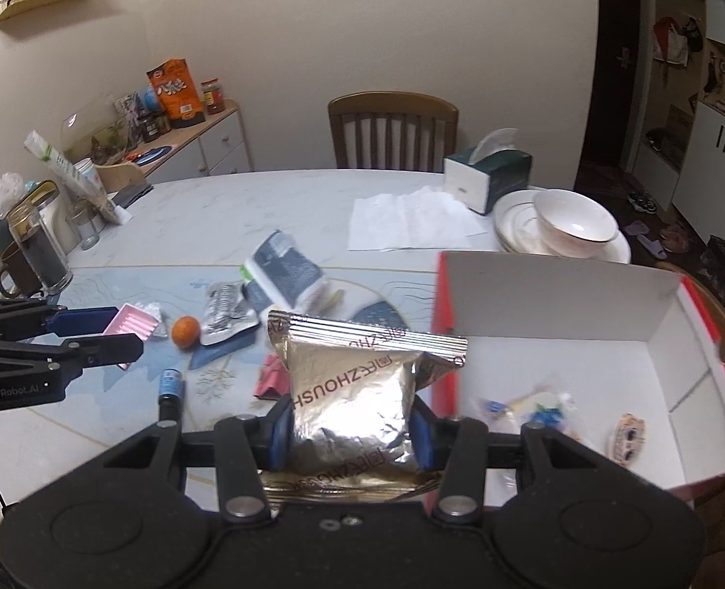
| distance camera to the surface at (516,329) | 35.6 cm. |
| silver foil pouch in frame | Y. |
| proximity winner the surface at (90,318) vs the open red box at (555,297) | The surface at (90,318). |
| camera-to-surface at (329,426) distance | 11.8 cm. |
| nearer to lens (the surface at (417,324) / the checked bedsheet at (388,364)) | No checked bedsheet in this image. |
